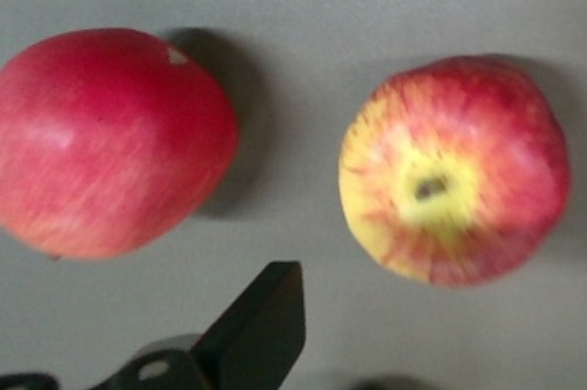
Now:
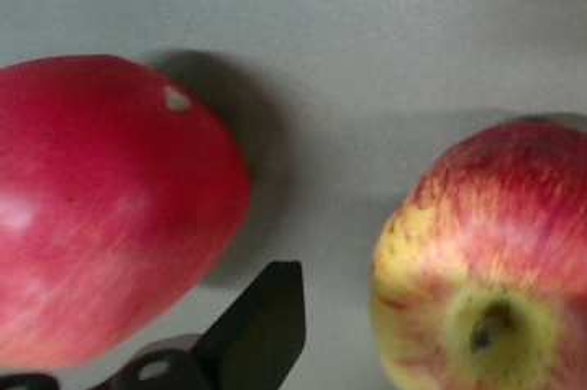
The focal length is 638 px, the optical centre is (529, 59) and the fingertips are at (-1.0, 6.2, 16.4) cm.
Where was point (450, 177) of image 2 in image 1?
[396, 79]
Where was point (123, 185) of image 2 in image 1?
[138, 111]
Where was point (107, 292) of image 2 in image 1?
[129, 190]
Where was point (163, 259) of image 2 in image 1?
[169, 169]
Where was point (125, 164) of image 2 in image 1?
[139, 97]
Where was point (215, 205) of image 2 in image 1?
[210, 131]
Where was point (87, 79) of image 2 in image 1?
[109, 40]
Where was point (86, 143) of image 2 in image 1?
[110, 81]
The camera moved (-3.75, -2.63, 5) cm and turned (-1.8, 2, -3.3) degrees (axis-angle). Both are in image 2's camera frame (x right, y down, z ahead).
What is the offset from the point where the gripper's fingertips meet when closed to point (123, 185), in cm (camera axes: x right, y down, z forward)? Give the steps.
Match in image 1: (138, 111)
Lens distortion: small
With the camera's turn undone = (138, 111) rotated by (1.8, -2, 3.3) degrees = (105, 68)
Parallax in y = 68 - 185 = -117 px
Pixels from centre = 68 - 59 = 9 px
Depth = (focal length * move down - pixels from centre * move ahead) / parallax = (638 * (-2.63) - 9 * 5) / (-117) = (-1677.94 - 45) / (-117) = -1722.94 / (-117) = 14.7 cm
Right of the camera ~ -9.5 cm
Down from the camera ~ 3.0 cm
Offset = (right, down, depth) - fingertips = (-9.5, 3.0, 14.7) - (-1.0, 6.2, 16.4) = (-8.5, -3.2, -1.7) cm
If I closed now, would that point be between the fingertips? no
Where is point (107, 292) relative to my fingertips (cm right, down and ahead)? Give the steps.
Match in image 1: (129, 190)
Lens distortion: small
With the camera's turn undone = (129, 190) rotated by (1.8, -2, 3.3) degrees = (93, 148)
Parallax in y = 148 - 292 = -144 px
Pixels from centre = 148 - 59 = 89 px
Depth = (focal length * move down - pixels from centre * move ahead) / parallax = (638 * (-2.63) - 89 * 5) / (-144) = (-1677.94 - 445) / (-144) = -2122.94 / (-144) = 14.7 cm
Right of the camera ~ -9.9 cm
Down from the camera ~ 5.4 cm
Offset = (right, down, depth) - fingertips = (-9.9, 5.4, 14.7) - (-1.0, 6.2, 16.4) = (-8.9, -0.8, -1.7) cm
If I closed now, would that point be between the fingertips? no
